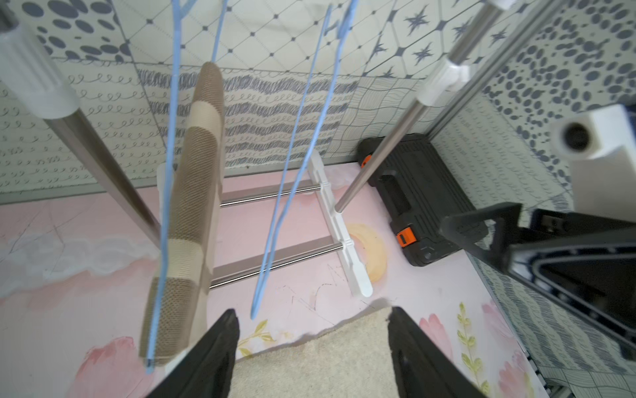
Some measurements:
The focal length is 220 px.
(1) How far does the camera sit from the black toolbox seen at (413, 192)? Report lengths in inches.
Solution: 24.9
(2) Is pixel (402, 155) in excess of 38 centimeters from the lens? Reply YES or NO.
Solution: YES
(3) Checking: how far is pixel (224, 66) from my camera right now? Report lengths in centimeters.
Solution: 37.8
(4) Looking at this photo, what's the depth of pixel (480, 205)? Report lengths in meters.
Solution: 0.697
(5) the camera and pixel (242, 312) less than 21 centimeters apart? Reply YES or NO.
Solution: NO
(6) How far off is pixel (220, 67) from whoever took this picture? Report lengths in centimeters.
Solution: 37.7
